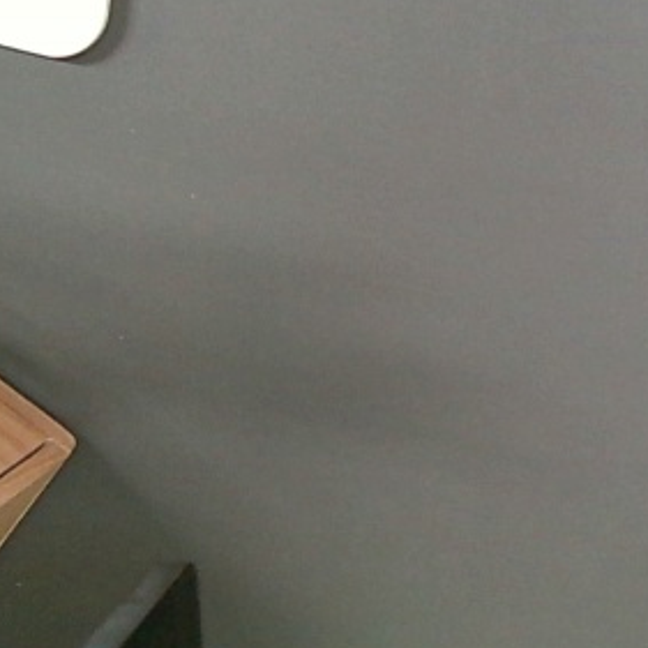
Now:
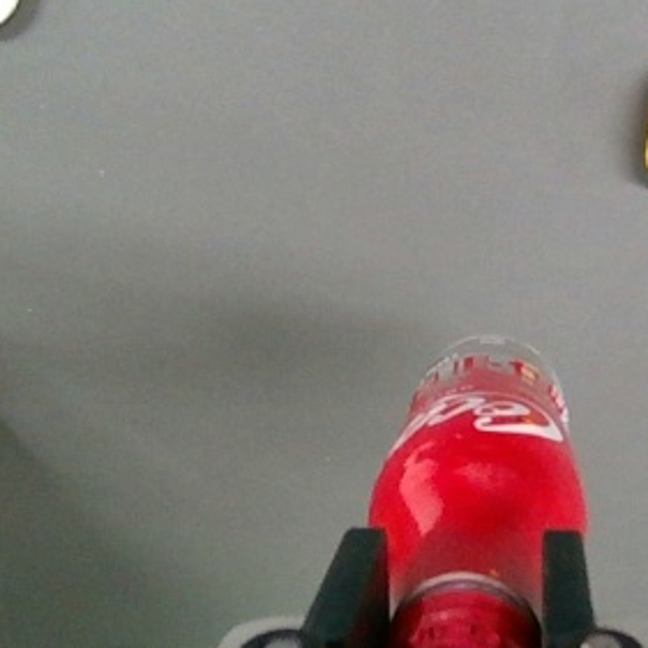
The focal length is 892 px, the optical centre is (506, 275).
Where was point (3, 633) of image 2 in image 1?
out of view
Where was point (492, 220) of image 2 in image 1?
[597, 235]
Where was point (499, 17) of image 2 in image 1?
[603, 23]
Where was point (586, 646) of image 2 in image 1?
on the gripper
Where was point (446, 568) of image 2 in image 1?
moved
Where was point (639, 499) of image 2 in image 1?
out of view
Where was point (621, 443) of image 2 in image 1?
out of view
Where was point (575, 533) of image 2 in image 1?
on the gripper
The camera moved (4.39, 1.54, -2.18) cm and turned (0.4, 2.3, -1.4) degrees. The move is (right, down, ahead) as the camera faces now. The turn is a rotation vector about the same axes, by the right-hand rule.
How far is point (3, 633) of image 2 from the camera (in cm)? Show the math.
Same point in image 1: out of view, so can't triangulate
Depth: about 65.2 cm
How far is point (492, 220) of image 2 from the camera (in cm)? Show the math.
Same point in image 1: (597, 235)
Lens distortion: small
Without the rotation = (597, 235) rotated by (-0.4, -2.3, 1.4) degrees = (562, 243)
Parallax in x = 562 - 492 = 70 px
Pixels from centre = 562 - 506 = 56 px
Depth = (focal length * move right - pixels from centre * move ahead) / parallax = (892 * 4.39 - 56 * (-2.18)) / 70 = (3915.88 - (-122.08)) / 70 = 4037.96 / 70 = 57.7 cm
